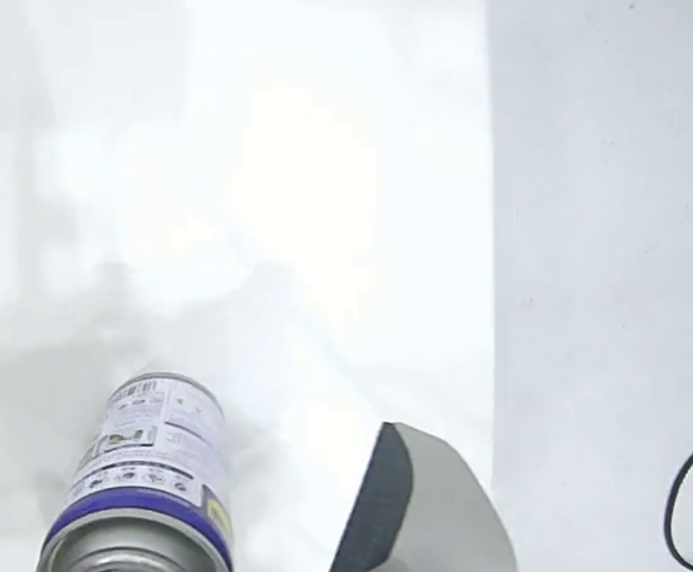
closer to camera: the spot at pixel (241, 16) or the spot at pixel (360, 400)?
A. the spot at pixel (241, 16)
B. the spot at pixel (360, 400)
A.
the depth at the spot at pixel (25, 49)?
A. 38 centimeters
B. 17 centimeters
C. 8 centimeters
B.
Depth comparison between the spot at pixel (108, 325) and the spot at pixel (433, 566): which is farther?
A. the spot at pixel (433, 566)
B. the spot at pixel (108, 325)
B.
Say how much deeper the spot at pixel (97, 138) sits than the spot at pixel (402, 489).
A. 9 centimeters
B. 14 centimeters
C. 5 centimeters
A.
